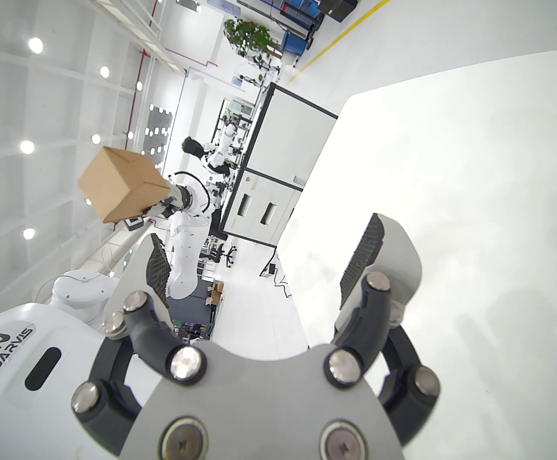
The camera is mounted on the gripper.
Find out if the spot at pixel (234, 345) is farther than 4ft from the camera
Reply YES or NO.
YES.
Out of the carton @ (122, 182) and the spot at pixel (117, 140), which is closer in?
The carton @ (122, 182).
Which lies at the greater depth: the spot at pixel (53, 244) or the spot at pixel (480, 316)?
The spot at pixel (53, 244).
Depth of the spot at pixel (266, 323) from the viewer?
7.4ft.
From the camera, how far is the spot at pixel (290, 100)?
2.9ft.
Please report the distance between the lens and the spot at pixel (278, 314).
6.8ft.
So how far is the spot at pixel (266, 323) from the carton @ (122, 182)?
7.5ft.
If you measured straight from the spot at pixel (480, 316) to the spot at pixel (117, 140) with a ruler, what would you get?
20.0ft.
